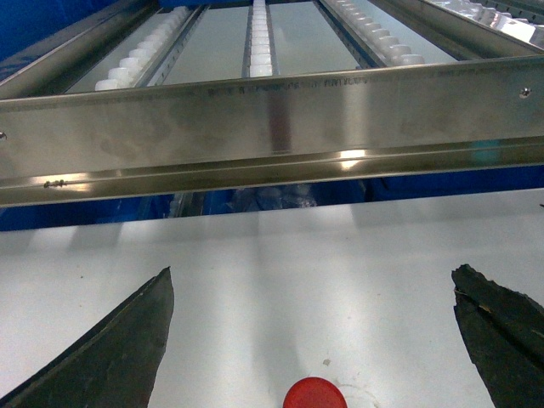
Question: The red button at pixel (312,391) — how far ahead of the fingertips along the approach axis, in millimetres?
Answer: 46 millimetres forward.

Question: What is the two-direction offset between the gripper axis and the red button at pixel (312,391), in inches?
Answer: You'd move 0.4 inches to the right and 5.0 inches down.

